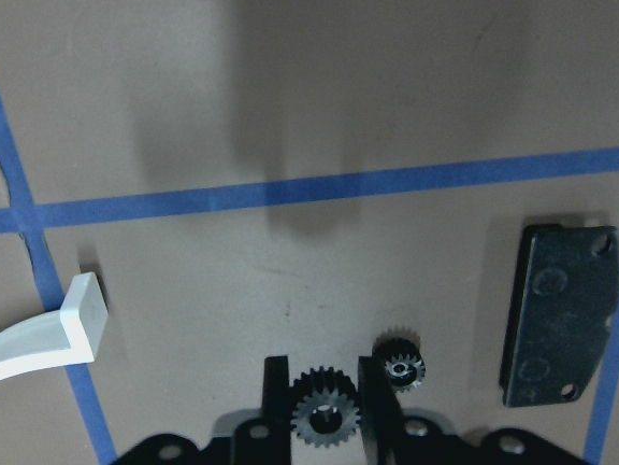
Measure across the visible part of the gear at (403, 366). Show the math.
Physical span ≈ 2.2 cm
Edges: (389, 340), (415, 387)
Apparent span = √((415 - 389)² + (387 - 340)²) = 54 px
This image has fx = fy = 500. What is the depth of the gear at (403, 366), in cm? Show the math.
Depth = focal length × physical span / apparent span = 500 × 2.2 / 54 = 20.4 cm
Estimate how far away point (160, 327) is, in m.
0.212
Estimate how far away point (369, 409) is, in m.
0.133
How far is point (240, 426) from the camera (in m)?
0.116
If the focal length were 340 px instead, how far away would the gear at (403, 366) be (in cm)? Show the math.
Depth = focal length × physical span / apparent span = 340 × 2.2 / 54 = 13.9 cm
